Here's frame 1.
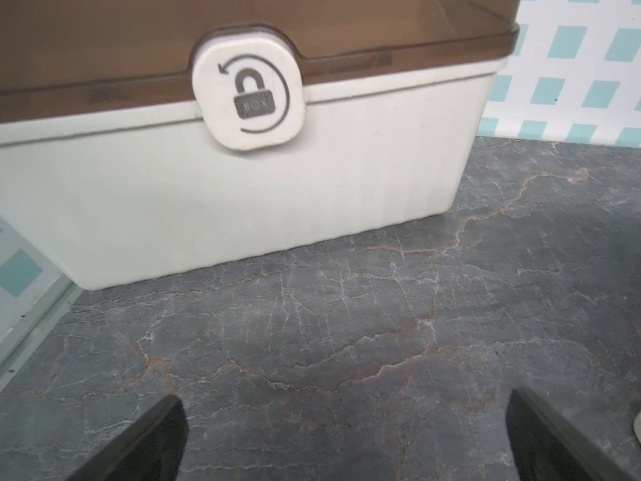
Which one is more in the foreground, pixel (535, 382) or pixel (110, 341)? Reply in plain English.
The nearer one is pixel (535, 382).

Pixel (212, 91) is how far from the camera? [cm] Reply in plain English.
Around 15 cm.

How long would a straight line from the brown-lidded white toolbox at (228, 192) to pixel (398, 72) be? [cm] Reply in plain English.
My estimate is 12 cm.

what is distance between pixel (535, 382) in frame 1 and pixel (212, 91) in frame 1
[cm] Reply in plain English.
Estimated: 24 cm.

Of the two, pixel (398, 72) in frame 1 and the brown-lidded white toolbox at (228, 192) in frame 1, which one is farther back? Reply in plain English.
My answer is the brown-lidded white toolbox at (228, 192) in frame 1.

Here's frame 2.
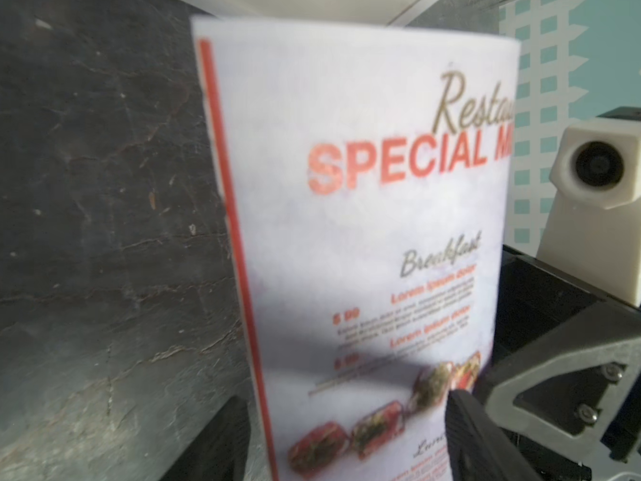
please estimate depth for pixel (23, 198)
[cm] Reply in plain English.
It's 12 cm away.

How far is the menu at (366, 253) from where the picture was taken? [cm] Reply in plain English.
The camera is 7 cm from the menu at (366, 253).

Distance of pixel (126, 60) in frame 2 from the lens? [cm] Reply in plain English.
Maybe 14 cm.

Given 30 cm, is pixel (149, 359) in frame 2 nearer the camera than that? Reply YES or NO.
YES

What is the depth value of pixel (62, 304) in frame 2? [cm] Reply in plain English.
13 cm, roughly.

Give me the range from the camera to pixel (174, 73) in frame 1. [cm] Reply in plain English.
15 cm or so.

